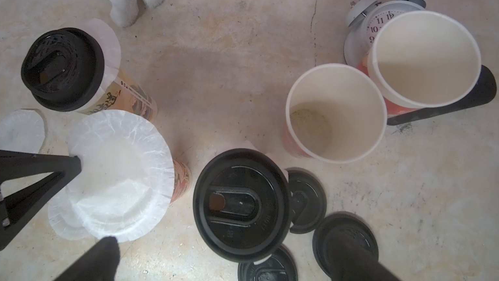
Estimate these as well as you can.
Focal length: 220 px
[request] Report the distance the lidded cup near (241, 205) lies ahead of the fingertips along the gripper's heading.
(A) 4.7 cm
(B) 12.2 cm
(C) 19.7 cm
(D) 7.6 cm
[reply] (D) 7.6 cm
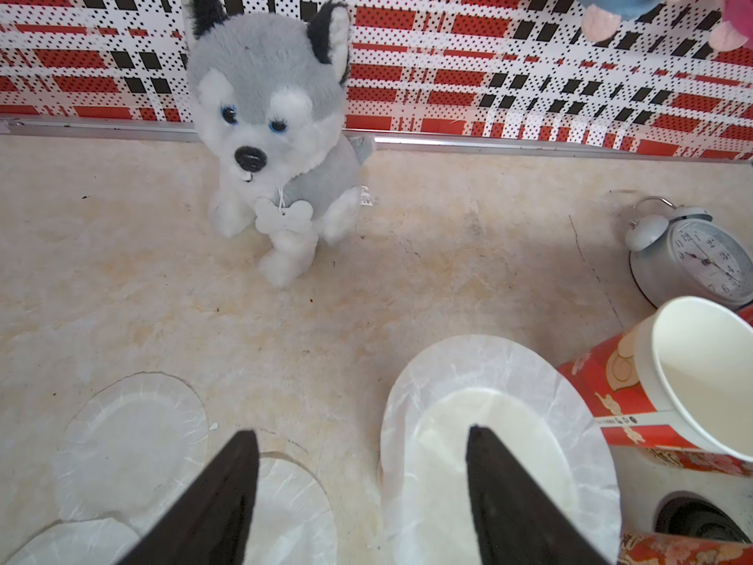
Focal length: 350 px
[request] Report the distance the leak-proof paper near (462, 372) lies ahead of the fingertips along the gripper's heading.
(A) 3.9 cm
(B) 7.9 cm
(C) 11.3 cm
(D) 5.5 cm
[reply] (B) 7.9 cm
